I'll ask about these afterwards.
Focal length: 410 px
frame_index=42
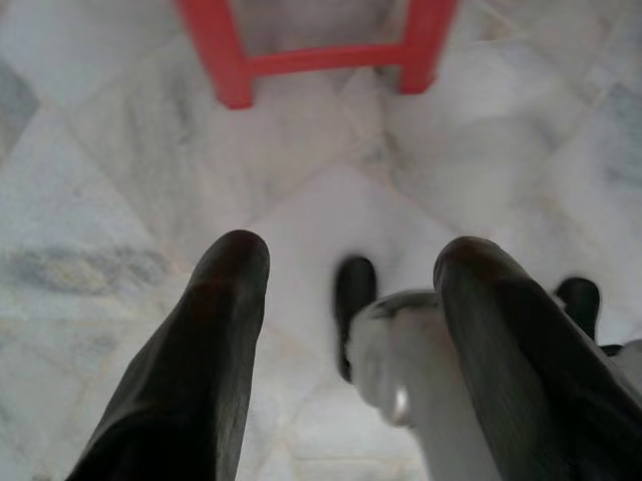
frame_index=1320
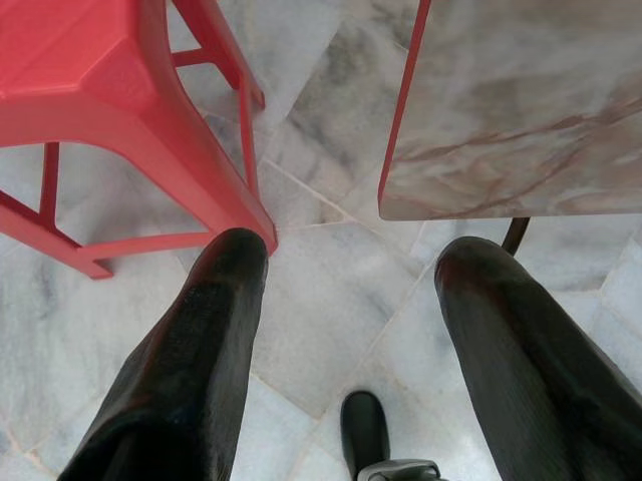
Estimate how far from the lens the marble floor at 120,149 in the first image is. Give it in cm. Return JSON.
{"answer_cm": 65.3}

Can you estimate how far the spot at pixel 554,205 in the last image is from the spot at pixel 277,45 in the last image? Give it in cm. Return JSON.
{"answer_cm": 62.9}

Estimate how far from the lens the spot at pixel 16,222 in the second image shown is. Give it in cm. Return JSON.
{"answer_cm": 48.9}

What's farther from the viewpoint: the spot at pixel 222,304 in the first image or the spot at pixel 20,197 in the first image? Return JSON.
{"answer": "spot at pixel 20,197 in the first image"}

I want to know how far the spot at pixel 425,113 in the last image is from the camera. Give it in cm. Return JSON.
{"answer_cm": 26.8}

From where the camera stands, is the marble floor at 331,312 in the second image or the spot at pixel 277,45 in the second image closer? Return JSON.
{"answer": "marble floor at 331,312 in the second image"}

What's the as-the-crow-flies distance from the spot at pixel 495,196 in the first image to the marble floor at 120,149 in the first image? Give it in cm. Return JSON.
{"answer_cm": 60.0}

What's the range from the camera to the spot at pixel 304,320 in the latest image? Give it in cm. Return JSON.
{"answer_cm": 68.1}

